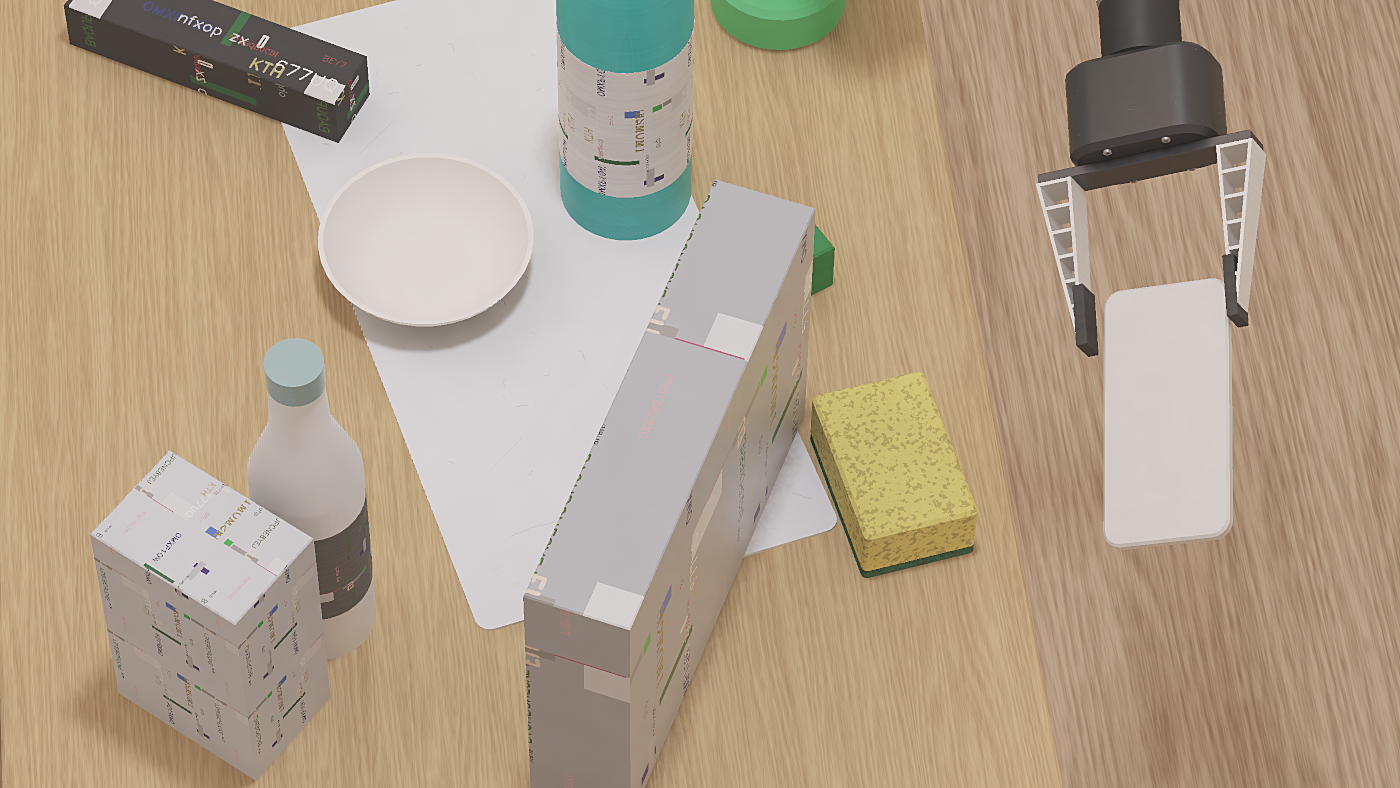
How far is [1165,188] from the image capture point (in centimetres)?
350.4

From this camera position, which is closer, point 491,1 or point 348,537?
point 348,537

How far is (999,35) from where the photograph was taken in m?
3.59

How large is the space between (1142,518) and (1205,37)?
4.220ft

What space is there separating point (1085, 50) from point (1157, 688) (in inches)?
23.82

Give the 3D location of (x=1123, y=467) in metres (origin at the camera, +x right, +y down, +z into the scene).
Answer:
(0.228, 0.040, 2.386)

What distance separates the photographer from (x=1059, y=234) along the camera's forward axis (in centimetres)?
244.5

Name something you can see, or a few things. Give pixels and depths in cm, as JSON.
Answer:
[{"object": "bottle", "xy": [317, 488], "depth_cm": 225.9}]

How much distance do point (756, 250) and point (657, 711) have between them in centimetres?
24.5

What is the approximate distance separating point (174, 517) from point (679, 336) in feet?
0.90

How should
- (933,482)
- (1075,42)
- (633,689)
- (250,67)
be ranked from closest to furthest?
(633,689) < (933,482) < (250,67) < (1075,42)

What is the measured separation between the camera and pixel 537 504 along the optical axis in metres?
2.44

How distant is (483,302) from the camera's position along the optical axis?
2.50m

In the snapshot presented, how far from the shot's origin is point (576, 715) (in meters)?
2.25

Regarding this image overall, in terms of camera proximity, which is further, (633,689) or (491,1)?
(491,1)

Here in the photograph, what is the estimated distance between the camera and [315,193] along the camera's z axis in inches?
100.85

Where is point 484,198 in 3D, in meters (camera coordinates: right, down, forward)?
(-0.123, -0.112, 2.540)

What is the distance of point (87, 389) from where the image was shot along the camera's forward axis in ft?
8.14
